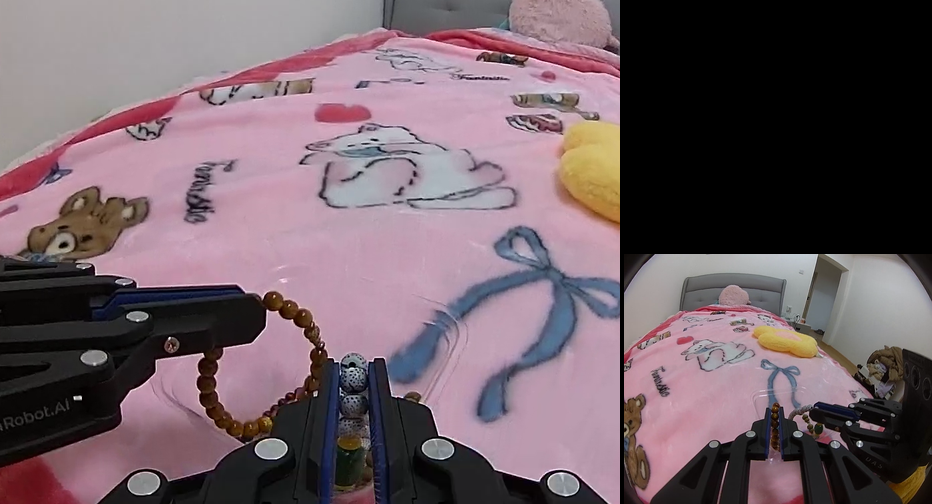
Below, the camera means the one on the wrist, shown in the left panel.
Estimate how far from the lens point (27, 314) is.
11.9 centimetres
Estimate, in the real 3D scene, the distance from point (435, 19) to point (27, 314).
187.9 centimetres
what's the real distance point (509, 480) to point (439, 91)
76.3 centimetres
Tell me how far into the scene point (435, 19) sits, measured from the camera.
154.1 centimetres
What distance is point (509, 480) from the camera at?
6.5 centimetres
